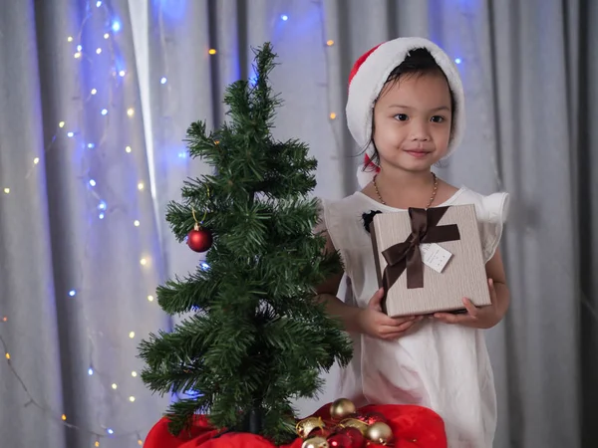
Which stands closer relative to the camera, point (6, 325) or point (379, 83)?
point (379, 83)

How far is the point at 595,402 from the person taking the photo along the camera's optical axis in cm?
233

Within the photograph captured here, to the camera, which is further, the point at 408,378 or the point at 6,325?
the point at 6,325

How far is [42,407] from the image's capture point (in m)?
1.91

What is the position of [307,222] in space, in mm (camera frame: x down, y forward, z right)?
(-2, 855, 12)

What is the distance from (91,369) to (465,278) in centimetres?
139

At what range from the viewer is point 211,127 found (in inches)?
77.2

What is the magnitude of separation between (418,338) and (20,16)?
1552 millimetres

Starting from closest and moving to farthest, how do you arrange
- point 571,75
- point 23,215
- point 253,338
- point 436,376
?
1. point 253,338
2. point 436,376
3. point 23,215
4. point 571,75

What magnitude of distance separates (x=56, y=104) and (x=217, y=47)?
55cm

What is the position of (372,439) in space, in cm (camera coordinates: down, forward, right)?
(30, 84, 10)

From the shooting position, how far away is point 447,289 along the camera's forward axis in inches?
39.8

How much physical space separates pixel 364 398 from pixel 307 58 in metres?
1.23

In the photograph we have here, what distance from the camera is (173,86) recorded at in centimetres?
194

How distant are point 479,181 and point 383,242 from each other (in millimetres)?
1289

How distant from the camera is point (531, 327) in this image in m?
2.25

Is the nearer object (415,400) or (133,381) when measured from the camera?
(415,400)

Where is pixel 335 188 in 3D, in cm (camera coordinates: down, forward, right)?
(-12, 204, 12)

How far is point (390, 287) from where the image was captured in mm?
1007

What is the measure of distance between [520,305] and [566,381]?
329 mm

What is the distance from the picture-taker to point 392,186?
1252 mm

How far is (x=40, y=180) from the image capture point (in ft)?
6.18

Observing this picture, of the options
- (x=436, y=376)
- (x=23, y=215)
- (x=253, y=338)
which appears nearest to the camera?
(x=253, y=338)
